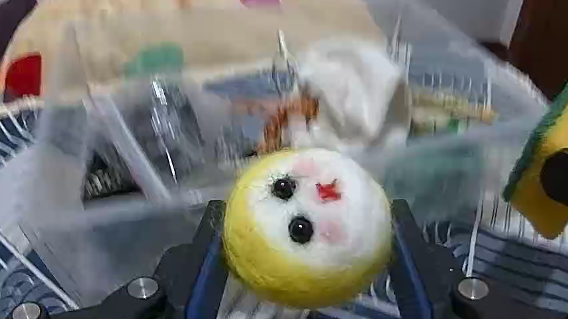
| the yellow plush toy seen at [307, 220] width (real) (cm) | 4.4 |
